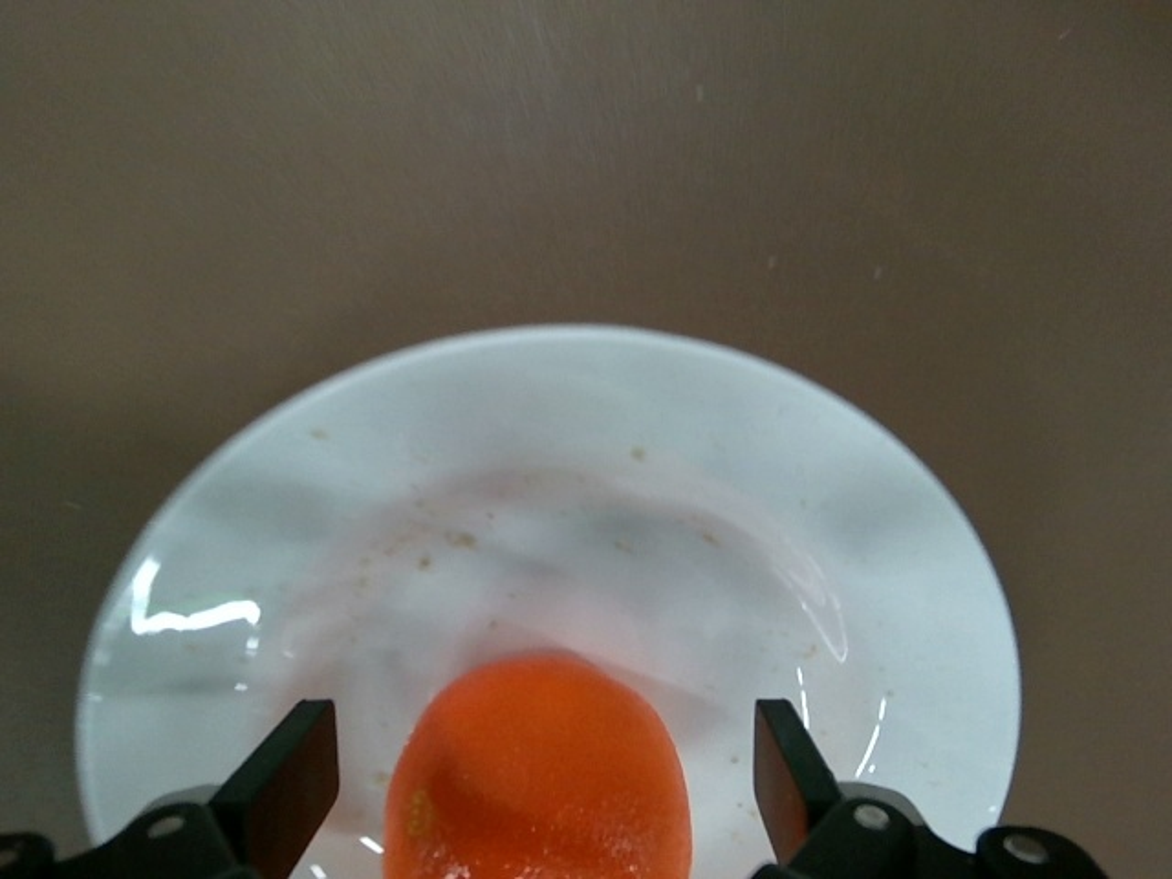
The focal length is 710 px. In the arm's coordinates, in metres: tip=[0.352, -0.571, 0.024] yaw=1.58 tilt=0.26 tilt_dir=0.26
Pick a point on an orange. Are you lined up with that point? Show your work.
Orange: at (539, 770)
Where the gripper would land: (547, 715)
Offset right in the image ~ -0.001 m
Offset up in the image ~ 0.002 m
Image right, in the arm's axes = (cos(yaw), sin(yaw)) = (cos(1.58), sin(1.58)) = (-0.009, 1.000)
Image up, in the arm's axes = (-sin(yaw), cos(yaw)) = (-1.000, -0.009)
Move = offset right * image right + offset up * image up = -0.001 * (-0.009, 1.000) + 0.002 * (-1.000, -0.009) = (-0.002, -0.001) m
New position = tip + move = (0.352, -0.571) + (-0.002, -0.001) = (0.350, -0.572) m
Length of the move = sqrt((-0.002)**2 + (-0.001)**2) = 0.002 m
Lined up (within 0.02 m)? 0.002 < 0.02, so yes
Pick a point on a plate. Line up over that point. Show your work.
Plate: at (656, 504)
Where the gripper would land: (547, 715)
Offset right in the image ~ 0.028 m
Offset up in the image ~ 0.043 m
Image right, in the arm's axes = (cos(yaw), sin(yaw)) = (cos(1.58), sin(1.58)) = (-0.009, 1.000)
Image up, in the arm's axes = (-sin(yaw), cos(yaw)) = (-1.000, -0.009)
Move = offset right * image right + offset up * image up = 0.028 * (-0.009, 1.000) + 0.043 * (-1.000, -0.009) = (-0.043, 0.028) m
New position = tip + move = (0.352, -0.571) + (-0.043, 0.028) = (0.309, -0.543) m
Length of the move = sqrt((-0.043)**2 + 0.028**2) = 0.051 m
Lined up before the move (within 0.02 m)? 0.051 >= 0.02, so no
